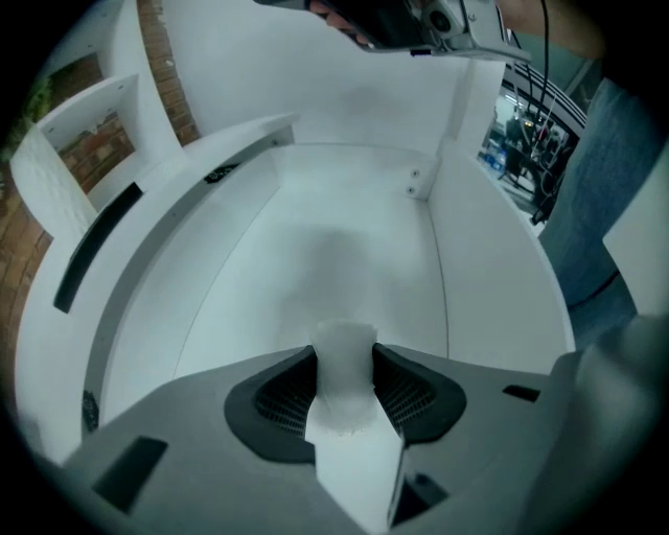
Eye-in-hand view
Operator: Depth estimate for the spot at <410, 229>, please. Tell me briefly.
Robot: The spot at <410, 229> appears at a camera distance of 233 millimetres.
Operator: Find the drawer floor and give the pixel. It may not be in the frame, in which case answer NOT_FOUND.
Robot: <345, 221>
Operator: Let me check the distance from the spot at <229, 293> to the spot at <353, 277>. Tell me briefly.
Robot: Going straight from the spot at <229, 293> to the spot at <353, 277> covers 153 millimetres.
